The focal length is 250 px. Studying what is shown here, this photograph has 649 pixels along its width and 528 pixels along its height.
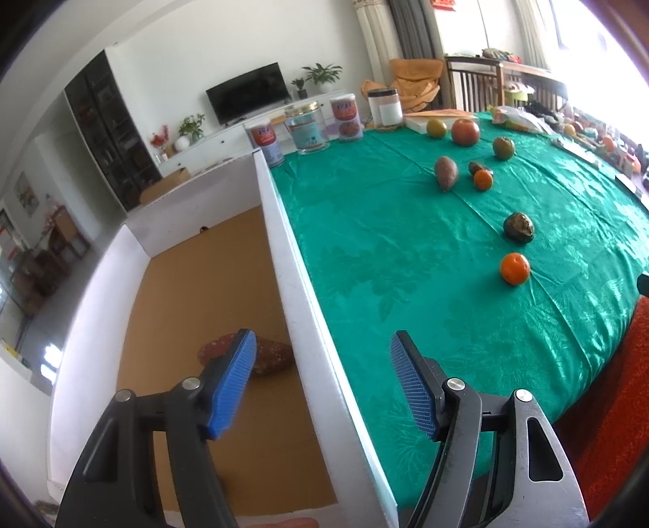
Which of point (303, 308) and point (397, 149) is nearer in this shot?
point (303, 308)

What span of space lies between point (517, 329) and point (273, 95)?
298.5 centimetres

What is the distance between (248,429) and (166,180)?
2.807 metres

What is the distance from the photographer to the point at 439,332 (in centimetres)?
19.5

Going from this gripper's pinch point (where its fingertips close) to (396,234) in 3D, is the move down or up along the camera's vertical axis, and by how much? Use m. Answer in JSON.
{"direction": "up", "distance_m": 0.076}

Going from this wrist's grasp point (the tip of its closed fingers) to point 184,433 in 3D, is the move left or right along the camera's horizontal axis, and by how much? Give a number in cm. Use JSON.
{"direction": "left", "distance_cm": 3.8}

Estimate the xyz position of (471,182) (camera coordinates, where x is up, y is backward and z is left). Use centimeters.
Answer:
(13.6, -33.0, -23.8)

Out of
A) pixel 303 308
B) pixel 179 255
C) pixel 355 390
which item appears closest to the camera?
pixel 303 308

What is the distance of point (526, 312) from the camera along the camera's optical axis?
175mm

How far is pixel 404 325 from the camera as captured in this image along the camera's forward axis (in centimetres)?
21.1

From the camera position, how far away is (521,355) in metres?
0.152

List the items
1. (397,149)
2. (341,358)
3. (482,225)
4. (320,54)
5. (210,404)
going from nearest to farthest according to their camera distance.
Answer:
1. (210,404)
2. (341,358)
3. (482,225)
4. (397,149)
5. (320,54)

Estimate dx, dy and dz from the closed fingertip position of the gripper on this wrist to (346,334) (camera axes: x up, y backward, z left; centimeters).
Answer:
(-2.5, -9.0, -2.3)

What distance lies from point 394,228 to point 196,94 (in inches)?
116.80

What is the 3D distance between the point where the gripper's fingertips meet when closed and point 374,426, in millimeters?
97

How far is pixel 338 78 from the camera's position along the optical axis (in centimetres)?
225.4

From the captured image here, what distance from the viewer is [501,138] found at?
1.109 feet

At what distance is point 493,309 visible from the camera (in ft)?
0.625

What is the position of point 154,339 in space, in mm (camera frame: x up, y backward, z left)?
(-93, -268, 221)

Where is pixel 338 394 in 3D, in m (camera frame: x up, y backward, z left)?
(-0.051, -0.093, -0.007)

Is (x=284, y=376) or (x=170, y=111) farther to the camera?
(x=170, y=111)

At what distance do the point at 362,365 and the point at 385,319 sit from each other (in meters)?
0.049

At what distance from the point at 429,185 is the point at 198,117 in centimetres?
291.8

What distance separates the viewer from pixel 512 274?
0.189 metres

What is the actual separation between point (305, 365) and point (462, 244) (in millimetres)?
234

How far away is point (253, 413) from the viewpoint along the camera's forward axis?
0.183 m

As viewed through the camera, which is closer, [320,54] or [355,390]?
[355,390]
